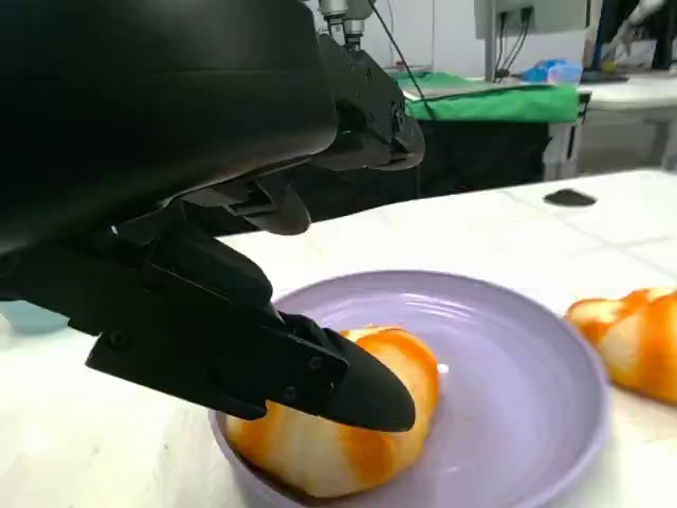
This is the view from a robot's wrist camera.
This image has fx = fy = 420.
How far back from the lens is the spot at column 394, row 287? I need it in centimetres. Close to 30.5 cm.
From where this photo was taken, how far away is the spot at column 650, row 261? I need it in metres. Close to 0.345 m.
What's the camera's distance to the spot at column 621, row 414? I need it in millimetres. The camera is 203 mm from the spot at column 621, row 414.
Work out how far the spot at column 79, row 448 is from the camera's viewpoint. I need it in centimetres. 21.4 cm, roughly.
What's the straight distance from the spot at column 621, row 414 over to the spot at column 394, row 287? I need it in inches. ~6.0 in
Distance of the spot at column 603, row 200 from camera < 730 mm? yes
